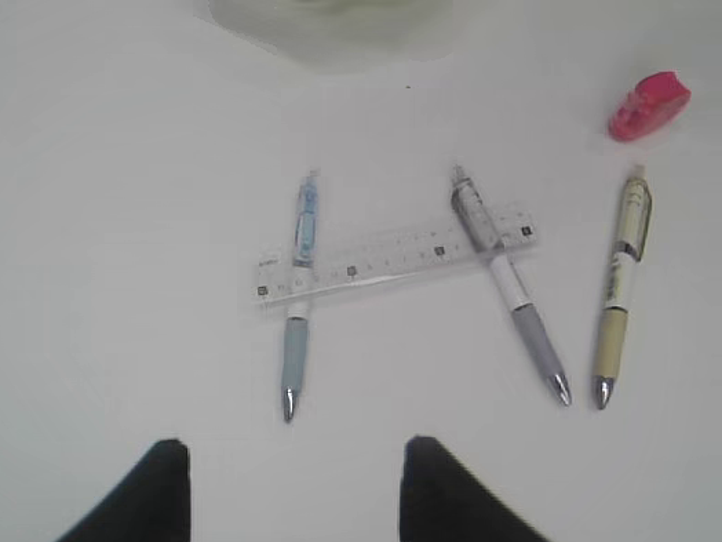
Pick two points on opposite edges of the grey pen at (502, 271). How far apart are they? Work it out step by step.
Actual size ≈ 14.3 cm
Edges: (453, 177), (571, 401)
Size in pixels = sqrt((571 - 453)^2 + (401 - 177)^2) = 253 px
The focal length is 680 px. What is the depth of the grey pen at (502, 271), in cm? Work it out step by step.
Distance = focal length * actual size / size in pixels = 680 * 14.3 / 253 = 38.4 cm
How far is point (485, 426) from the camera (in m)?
0.349
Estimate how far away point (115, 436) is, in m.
0.353
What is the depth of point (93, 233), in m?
0.397
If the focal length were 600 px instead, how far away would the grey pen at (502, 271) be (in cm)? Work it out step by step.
Distance = focal length * actual size / size in pixels = 600 * 14.3 / 253 = 33.9 cm
